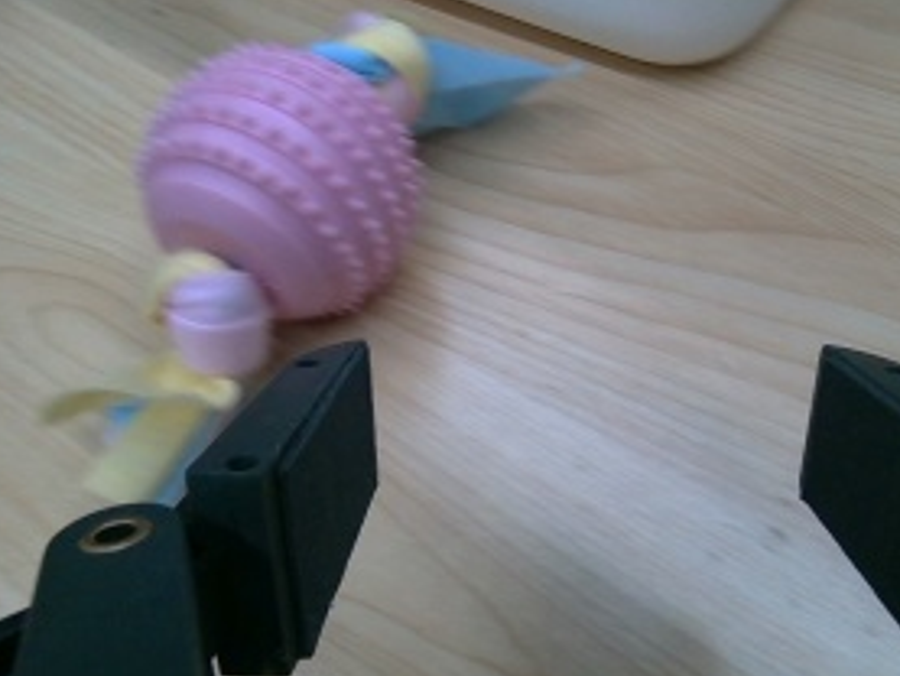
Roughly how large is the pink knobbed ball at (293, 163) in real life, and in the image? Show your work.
Real size ≈ 4.5 cm
Edges: (231, 265), (350, 71)
Size in pixels = sqrt((350 - 231)^2 + (265 - 71)^2) = 228 px
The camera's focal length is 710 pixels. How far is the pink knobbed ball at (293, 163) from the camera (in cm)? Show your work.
Distance from the camera = focal length * real size / size in pixels = 710 * 4.5 / 228 = 14.0 cm
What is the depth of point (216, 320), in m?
0.131
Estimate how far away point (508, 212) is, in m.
0.189
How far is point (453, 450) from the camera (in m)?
0.150
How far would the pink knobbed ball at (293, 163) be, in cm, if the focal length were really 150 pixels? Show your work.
Distance from the camera = focal length * real size / size in pixels = 150 * 4.5 / 228 = 3.0 cm
